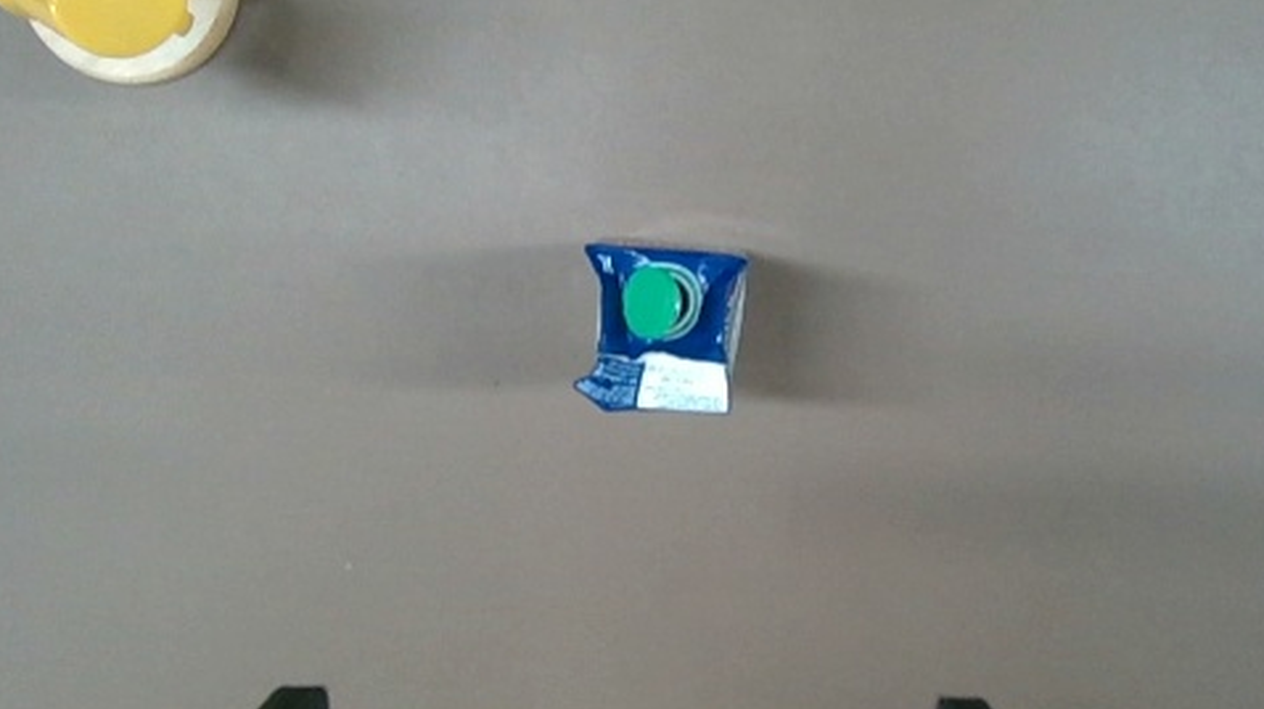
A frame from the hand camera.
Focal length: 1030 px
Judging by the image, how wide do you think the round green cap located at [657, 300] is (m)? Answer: 0.030 meters.
